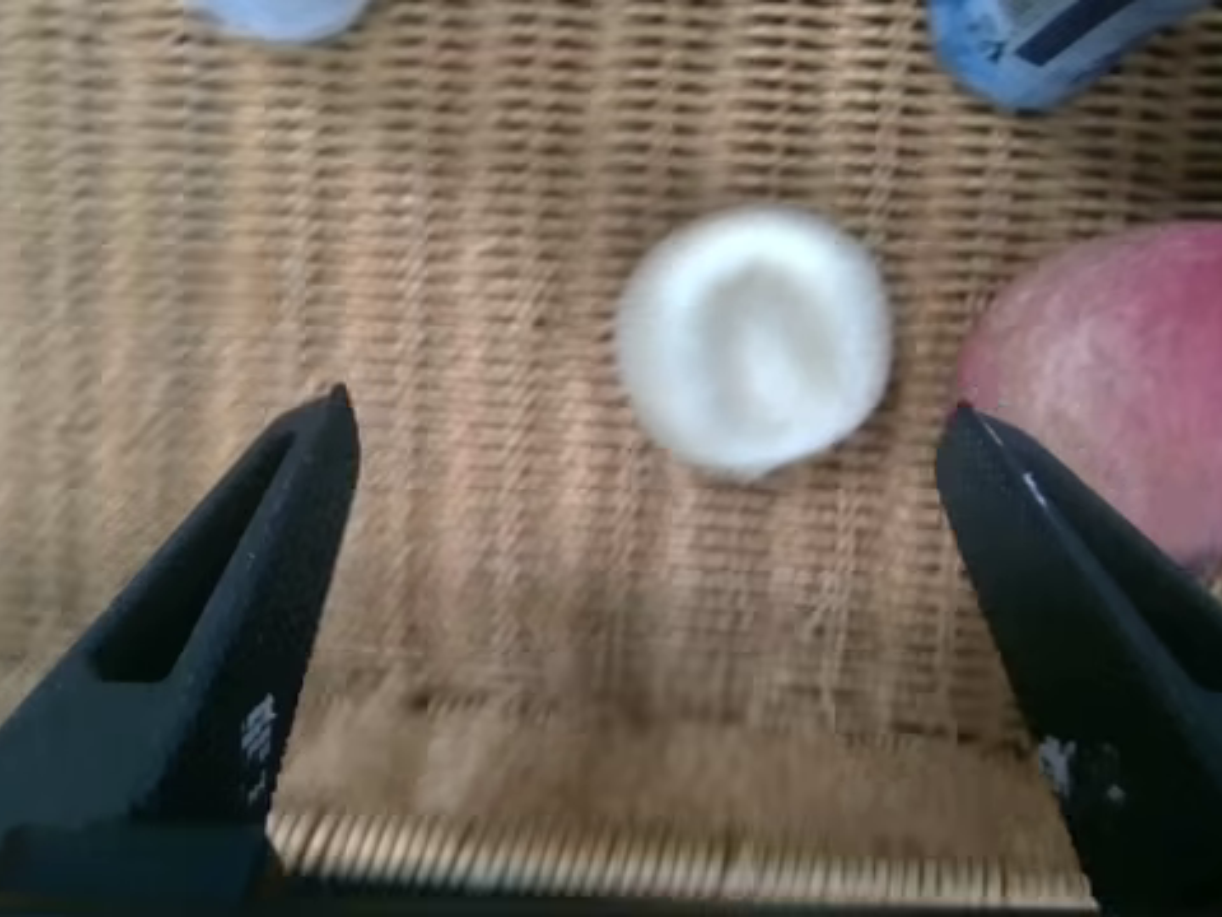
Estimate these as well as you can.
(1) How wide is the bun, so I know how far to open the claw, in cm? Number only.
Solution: 5.7
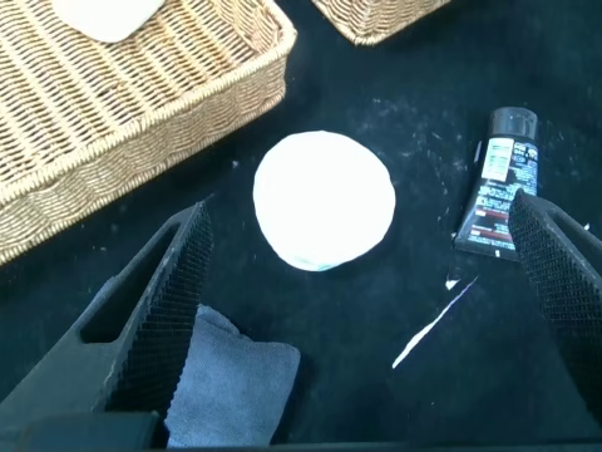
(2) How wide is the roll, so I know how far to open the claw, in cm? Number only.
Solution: 10.5
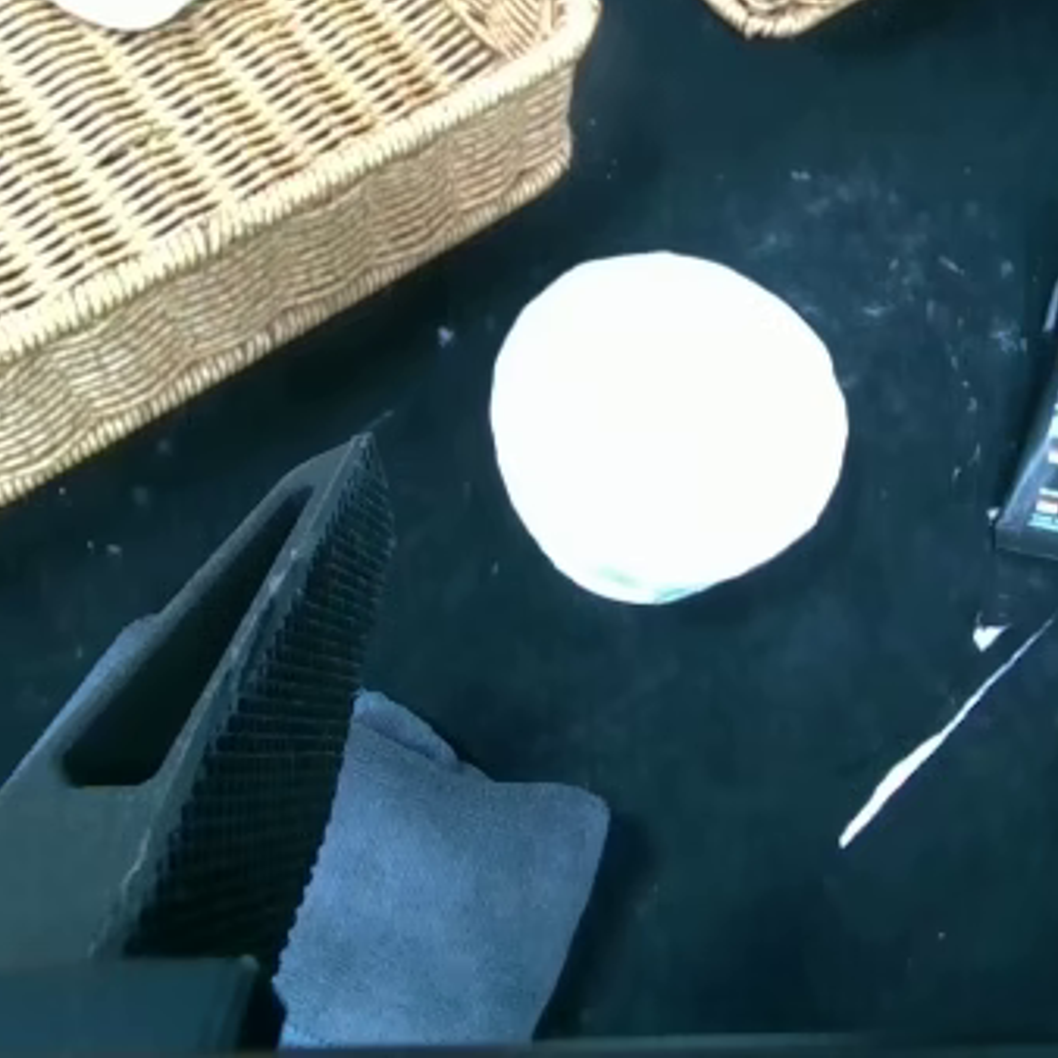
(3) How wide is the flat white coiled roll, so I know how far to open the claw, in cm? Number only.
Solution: 10.5
